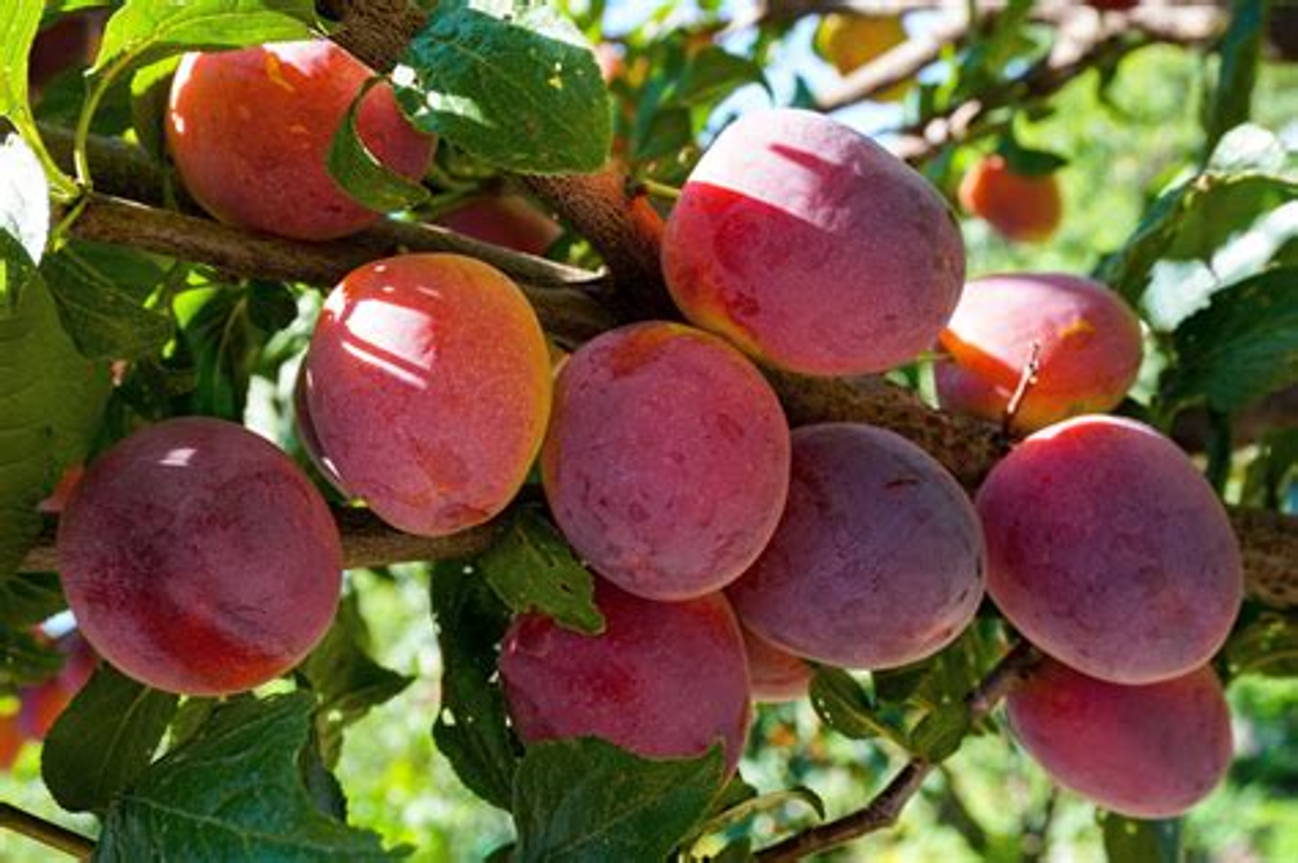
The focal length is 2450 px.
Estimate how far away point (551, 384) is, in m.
0.390
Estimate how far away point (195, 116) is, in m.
0.403
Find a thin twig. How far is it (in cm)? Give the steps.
Position in the image: (1022, 387)
Endpoints: (1003, 434), (1039, 341)
Size in pixels = √((1039 − 1003)² + (434 − 341)²) = 100 px
Real size ≈ 1.8 cm
Distance = focal length × real size / size in pixels = 2450 × 1.8 / 100 = 44.1 cm
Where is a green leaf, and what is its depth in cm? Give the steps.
Position in the image: (472, 683)
Endpoints: (458, 565), (488, 801)
Size in pixels = √((488 − 458)² + (801 − 565)²) = 238 px
Real size ≈ 4.1 cm
Distance = focal length × real size / size in pixels = 2450 × 4.1 / 238 = 42.2 cm
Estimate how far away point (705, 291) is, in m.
0.392
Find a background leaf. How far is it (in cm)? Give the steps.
Position in the image: (105, 741)
Endpoints: (58, 804), (143, 686)
Size in pixels = √((143 − 58)² + (804 − 686)²) = 145 px
Real size ≈ 2.5 cm
Distance = focal length × real size / size in pixels = 2450 × 2.5 / 145 = 42.2 cm
